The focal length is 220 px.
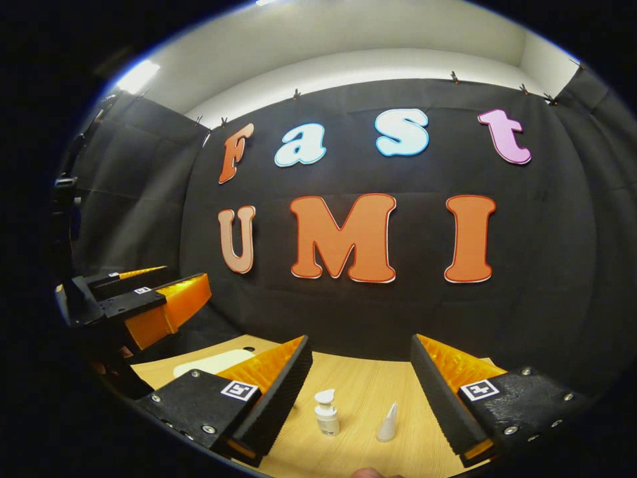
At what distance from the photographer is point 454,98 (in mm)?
525

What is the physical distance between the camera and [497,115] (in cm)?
44.8

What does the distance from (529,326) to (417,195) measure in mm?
665

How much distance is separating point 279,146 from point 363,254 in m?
0.624

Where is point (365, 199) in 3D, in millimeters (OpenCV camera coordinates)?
(142, -140, 635)

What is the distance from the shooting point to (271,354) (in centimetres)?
11.5

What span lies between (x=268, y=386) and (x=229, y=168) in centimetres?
106.6

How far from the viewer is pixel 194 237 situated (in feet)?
3.253

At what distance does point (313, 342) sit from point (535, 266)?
0.854 meters

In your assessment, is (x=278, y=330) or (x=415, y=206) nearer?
(x=415, y=206)

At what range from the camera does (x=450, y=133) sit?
53.7cm

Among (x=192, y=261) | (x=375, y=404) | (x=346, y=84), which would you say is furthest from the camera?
(x=192, y=261)

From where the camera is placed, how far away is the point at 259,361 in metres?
0.105

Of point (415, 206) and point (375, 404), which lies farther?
point (415, 206)

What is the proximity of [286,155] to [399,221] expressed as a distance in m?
0.539

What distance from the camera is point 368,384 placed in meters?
0.496

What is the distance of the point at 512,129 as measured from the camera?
0.428 meters

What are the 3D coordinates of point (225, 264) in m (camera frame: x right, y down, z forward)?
(-0.419, 0.122, 0.876)

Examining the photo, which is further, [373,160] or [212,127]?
[212,127]

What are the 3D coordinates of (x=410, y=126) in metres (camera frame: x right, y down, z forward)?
(0.299, -0.456, 0.597)

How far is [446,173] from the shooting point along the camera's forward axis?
21.41 inches

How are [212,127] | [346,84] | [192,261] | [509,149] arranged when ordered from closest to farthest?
[509,149]
[346,84]
[192,261]
[212,127]

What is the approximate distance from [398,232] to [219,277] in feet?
2.600
